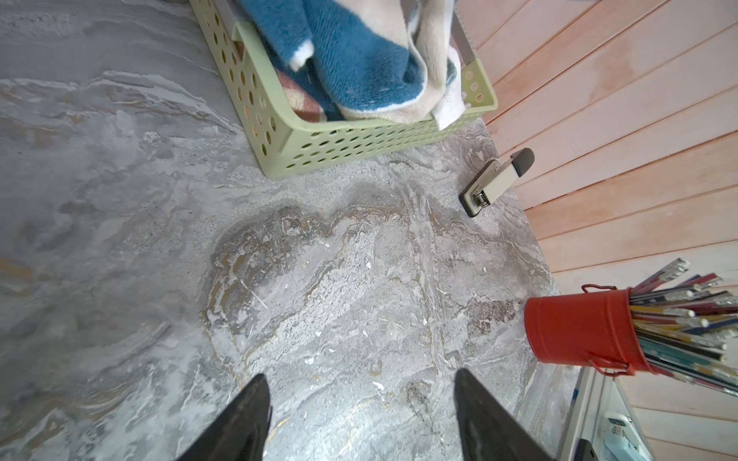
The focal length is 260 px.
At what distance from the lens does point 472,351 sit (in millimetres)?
302

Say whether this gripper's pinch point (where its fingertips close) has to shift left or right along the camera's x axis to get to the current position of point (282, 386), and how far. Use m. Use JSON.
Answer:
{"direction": "left", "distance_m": 0.055}

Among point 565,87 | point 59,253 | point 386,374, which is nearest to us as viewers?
point 59,253

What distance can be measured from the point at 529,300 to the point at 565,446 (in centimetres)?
18.6

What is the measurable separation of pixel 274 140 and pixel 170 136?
0.08 meters

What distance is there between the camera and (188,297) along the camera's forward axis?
165mm

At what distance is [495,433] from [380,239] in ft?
0.68

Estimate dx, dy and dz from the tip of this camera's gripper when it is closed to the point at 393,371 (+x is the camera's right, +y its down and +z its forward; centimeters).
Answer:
(3.0, 6.4, 14.2)

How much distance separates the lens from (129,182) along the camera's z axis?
0.537 ft

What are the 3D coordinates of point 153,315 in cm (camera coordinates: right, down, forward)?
(-12.4, 4.4, 15.4)

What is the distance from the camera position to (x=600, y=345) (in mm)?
313

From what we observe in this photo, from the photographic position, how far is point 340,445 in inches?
7.63

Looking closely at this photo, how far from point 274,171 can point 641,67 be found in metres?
0.54

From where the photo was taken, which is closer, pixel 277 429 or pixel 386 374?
pixel 277 429

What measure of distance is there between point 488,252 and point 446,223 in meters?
0.09

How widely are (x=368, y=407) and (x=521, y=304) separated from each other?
297 mm

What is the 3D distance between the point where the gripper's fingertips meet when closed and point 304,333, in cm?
11.6

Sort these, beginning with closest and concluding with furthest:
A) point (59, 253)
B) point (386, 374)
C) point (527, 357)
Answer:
point (59, 253) < point (386, 374) < point (527, 357)

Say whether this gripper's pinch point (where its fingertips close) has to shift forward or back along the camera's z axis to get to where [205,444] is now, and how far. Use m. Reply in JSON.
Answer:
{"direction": "back", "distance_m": 0.030}

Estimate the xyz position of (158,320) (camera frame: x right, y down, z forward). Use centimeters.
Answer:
(-12.1, 4.7, 15.4)

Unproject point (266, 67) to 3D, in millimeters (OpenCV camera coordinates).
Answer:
(-53, -89, 145)

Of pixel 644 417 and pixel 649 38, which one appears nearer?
pixel 649 38

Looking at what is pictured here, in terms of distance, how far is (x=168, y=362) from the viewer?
0.498 feet

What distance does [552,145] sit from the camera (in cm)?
47.9

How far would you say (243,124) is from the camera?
0.21m

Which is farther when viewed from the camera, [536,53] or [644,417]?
[644,417]

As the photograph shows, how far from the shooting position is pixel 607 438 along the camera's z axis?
41.5 centimetres
